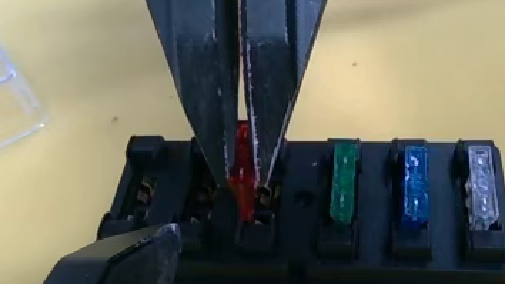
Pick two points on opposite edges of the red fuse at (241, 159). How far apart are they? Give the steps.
True span ≈ 2.0 cm
Endpoints: (241, 122), (241, 219)
Span in pixels = 219 - 122 = 97 px
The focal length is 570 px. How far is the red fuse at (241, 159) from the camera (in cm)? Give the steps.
Distance = focal length · true span / span in pixels = 570 · 2.0 / 97 = 11.8 cm
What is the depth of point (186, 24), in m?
0.098
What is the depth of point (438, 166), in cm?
12.7
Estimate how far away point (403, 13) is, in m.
0.203
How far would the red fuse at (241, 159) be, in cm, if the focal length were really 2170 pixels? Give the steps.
Distance = focal length · true span / span in pixels = 2170 · 2.0 / 97 = 44.7 cm
